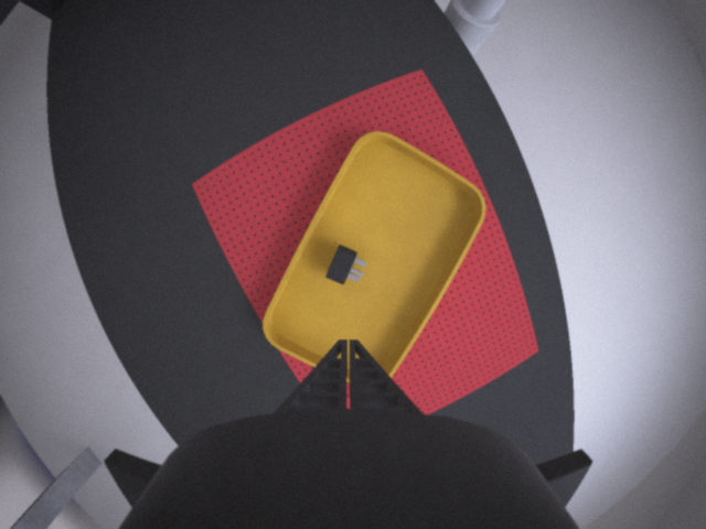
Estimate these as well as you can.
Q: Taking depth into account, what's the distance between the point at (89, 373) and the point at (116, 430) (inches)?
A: In the real scene, the point at (89, 373) and the point at (116, 430) are separated by 18.2 inches, point to point.
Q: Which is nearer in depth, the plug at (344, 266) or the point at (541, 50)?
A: Between the plug at (344, 266) and the point at (541, 50), the one closer to the camera is the plug at (344, 266).
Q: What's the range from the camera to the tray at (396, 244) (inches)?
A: Along the camera's viewing axis, the tray at (396, 244) is 15.4 inches out.
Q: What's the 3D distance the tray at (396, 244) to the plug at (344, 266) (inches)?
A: Straight-line distance, the tray at (396, 244) to the plug at (344, 266): 3.2 inches.
